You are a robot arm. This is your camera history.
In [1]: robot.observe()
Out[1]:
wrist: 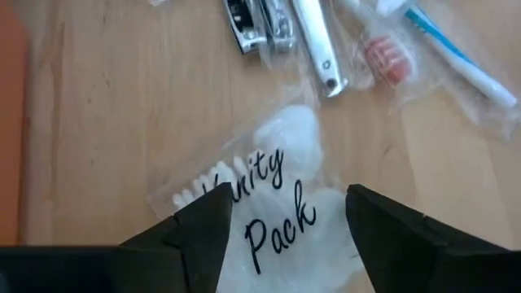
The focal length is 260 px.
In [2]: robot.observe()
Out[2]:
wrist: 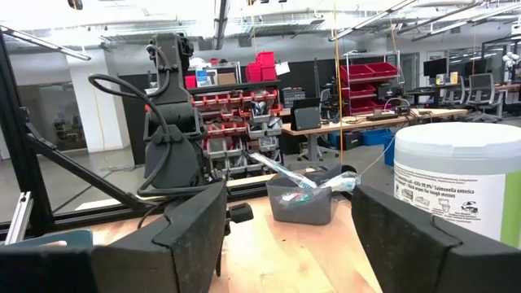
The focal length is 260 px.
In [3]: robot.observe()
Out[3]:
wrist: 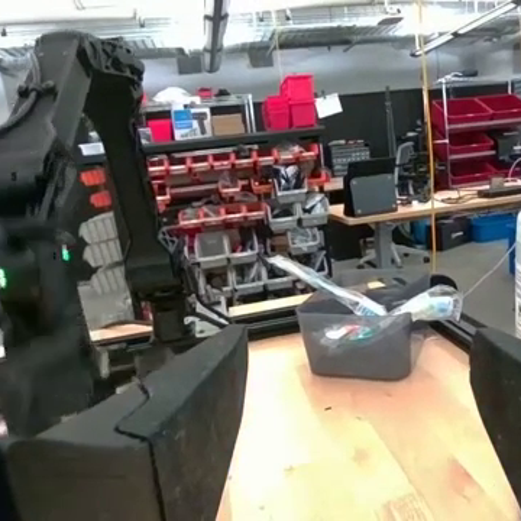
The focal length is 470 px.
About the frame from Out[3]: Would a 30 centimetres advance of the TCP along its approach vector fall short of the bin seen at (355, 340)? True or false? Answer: True
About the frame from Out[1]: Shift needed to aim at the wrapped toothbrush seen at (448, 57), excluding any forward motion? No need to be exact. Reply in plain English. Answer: You'd go 10 centimetres right and 5 centimetres up.
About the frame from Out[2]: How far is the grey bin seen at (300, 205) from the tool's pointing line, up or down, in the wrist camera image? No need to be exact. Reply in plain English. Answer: You need 24 centimetres down.
